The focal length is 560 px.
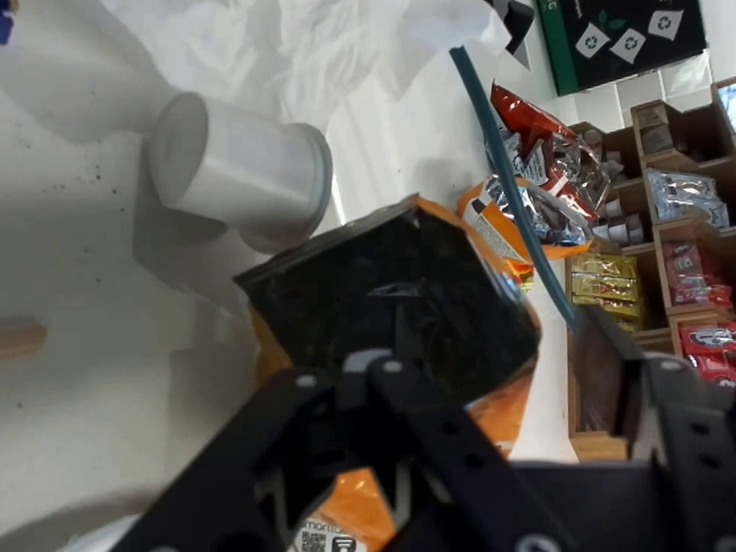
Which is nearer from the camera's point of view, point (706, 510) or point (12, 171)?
point (706, 510)

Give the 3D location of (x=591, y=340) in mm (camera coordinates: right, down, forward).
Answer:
(60, 17, 149)

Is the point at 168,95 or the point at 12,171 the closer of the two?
the point at 12,171

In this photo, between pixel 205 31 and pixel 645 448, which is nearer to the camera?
pixel 645 448

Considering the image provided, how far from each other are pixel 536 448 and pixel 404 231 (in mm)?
417

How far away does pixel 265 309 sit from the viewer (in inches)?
6.40

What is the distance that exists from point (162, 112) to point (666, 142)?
0.955 metres

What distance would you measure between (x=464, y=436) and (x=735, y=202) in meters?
0.940

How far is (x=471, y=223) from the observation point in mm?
398

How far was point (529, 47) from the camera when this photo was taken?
93.4cm

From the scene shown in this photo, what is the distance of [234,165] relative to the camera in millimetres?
171

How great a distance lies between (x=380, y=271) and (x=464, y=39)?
0.120m

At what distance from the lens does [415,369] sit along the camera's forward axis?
0.124m

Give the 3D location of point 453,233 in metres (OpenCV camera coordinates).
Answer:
(0.027, -0.014, 0.178)

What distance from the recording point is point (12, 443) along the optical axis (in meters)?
0.137

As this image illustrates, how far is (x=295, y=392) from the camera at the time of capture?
0.371 ft

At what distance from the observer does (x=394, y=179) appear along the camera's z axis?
0.353 meters

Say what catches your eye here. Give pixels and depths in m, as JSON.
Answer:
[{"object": "wooden organizer", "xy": [597, 447], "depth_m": 0.652}, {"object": "white lidded cup", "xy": [240, 164], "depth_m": 0.173}, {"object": "black-and-orange bag", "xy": [451, 317], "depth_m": 0.163}]
